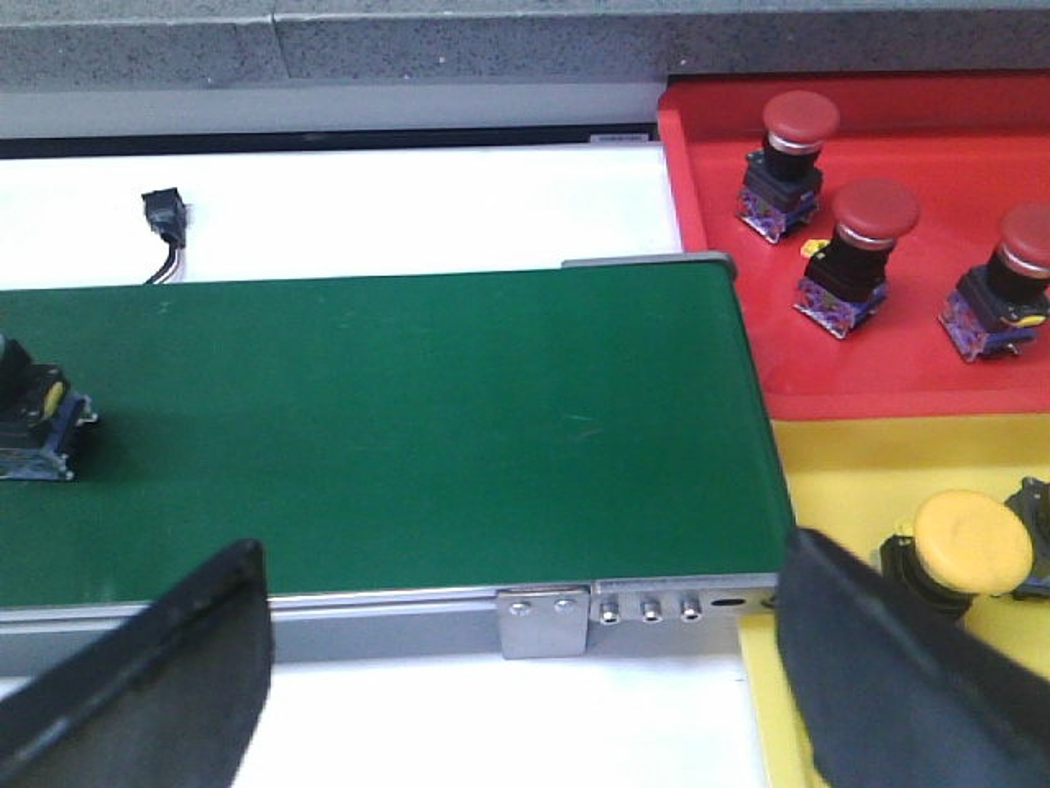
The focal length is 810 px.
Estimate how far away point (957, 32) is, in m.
0.445
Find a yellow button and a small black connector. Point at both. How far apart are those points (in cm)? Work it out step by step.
Yellow button: pixel (972, 542), depth ≈ 27.6 cm
Small black connector: pixel (166, 209), depth ≈ 47.3 cm
Difference in the image plane ≈ 39.0 cm
Depth difference = 47.3 − 27.6 = 19.7 cm
Straight-line distance = √(difference in the image plane² + depth difference²) = √(39.0² + 19.7²) = 43.7 cm
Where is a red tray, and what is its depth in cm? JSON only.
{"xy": [963, 138], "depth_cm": 50.8}
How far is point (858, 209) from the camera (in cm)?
36.9
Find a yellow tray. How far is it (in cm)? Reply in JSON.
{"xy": [862, 476], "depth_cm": 37.4}
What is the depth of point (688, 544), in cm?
28.7
